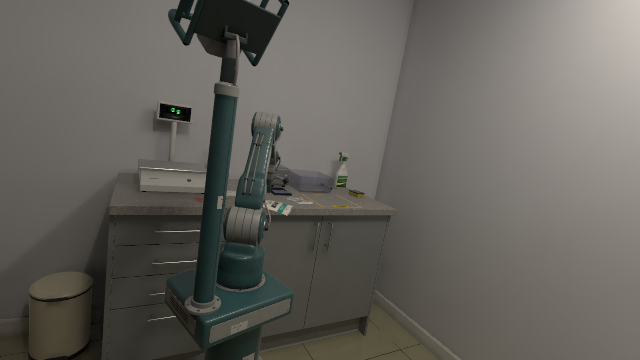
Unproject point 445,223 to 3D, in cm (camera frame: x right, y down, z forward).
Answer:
(82.2, 28.5, 207.9)

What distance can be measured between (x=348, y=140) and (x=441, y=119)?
677mm

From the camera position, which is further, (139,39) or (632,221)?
(139,39)

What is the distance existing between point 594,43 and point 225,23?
1673 mm

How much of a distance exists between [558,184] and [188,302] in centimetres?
168.7

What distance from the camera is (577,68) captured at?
4.923ft

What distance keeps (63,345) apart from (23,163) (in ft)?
2.976

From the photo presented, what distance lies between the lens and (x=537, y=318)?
158.4cm

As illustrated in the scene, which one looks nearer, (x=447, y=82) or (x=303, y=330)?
(x=303, y=330)

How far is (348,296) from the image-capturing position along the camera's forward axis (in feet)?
6.563

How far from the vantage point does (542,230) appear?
1588 mm

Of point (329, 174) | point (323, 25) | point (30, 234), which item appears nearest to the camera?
point (30, 234)

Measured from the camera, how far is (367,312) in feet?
6.952

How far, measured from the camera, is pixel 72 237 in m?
1.710

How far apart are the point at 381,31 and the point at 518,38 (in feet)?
3.086

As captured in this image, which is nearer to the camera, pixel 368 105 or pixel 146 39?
pixel 146 39

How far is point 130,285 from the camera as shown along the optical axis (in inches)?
53.49

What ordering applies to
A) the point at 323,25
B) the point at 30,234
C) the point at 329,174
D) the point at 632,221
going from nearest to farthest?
the point at 632,221, the point at 30,234, the point at 323,25, the point at 329,174

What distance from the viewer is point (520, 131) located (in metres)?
1.707

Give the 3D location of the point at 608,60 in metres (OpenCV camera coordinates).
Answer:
(1.276, -0.528, 1.403)

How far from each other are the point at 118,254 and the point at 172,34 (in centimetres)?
117.3

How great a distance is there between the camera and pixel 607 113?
1.395m

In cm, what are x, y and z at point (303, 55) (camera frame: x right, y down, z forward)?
(-11.0, -82.7, 210.8)
